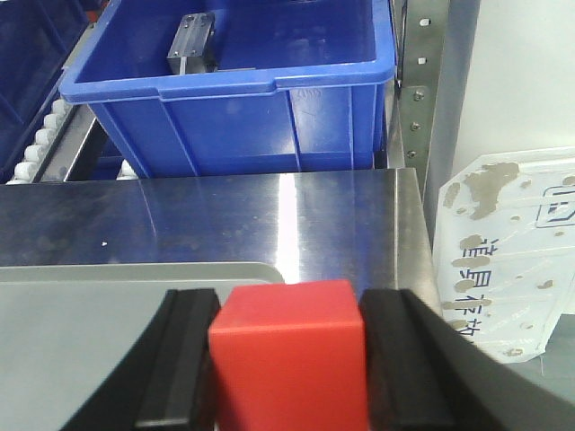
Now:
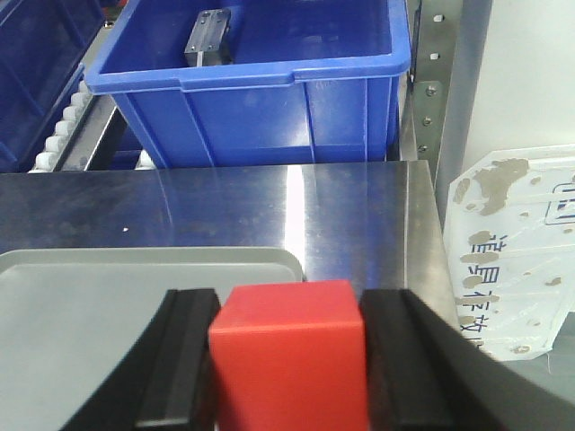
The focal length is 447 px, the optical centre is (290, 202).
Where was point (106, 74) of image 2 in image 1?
[82, 84]
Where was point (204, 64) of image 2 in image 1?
[187, 70]
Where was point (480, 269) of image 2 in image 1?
[471, 273]
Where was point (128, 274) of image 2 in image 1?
[107, 291]
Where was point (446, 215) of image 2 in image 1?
[436, 220]
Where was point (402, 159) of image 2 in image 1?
[390, 167]
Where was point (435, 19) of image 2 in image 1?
[421, 23]
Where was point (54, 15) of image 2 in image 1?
[33, 21]
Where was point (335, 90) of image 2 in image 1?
[319, 98]
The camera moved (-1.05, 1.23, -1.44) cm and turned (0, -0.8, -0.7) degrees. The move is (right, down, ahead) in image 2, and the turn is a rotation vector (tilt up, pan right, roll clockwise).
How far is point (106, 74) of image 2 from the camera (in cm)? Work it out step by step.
In image 1: (82, 84)
Lens distortion: small
Corrected for the turn = (82, 84) rotated by (0, 0.8, 0.7) degrees = (91, 82)
Shift in x = 91 - 106 = -15 px
Pixels from centre = 91 - 290 = -199 px
Depth = (focal length * move right - pixels from centre * move ahead) / shift = (447 * (-1.05) - (-199) * (-1.44)) / (-15) = (-469.35 - 286.56) / (-15) = -755.91 / (-15) = 50.4 cm
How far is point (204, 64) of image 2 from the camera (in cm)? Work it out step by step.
In image 1: (187, 70)
Lens distortion: small
Corrected for the turn = (187, 70) rotated by (0, 0.8, 0.7) degrees = (195, 69)
Shift in x = 195 - 204 = -9 px, too small to triangulate
Depth ≈ 72.1 cm
